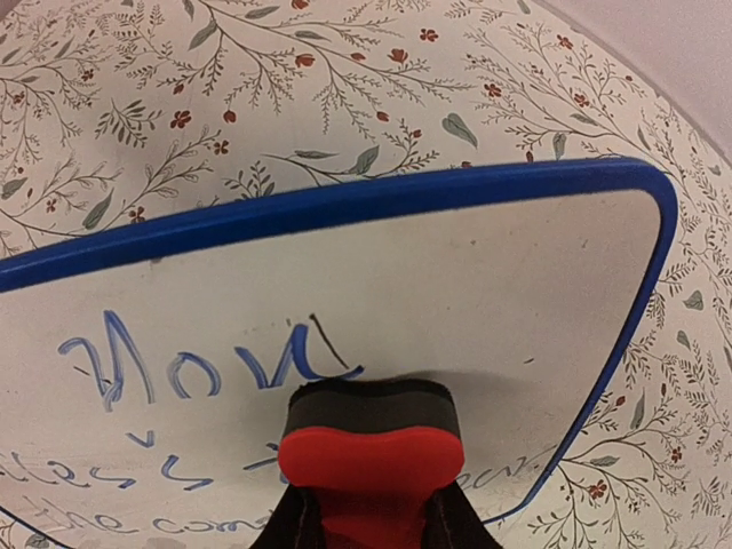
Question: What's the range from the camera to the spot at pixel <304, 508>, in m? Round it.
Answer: 0.07 m

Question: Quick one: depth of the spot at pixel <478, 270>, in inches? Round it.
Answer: 3 in

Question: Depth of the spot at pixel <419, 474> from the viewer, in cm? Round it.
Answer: 7 cm

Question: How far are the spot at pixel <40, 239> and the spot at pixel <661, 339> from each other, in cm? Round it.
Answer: 49 cm

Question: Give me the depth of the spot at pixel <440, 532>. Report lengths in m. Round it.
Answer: 0.06 m

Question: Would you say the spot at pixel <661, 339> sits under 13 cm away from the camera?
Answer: no

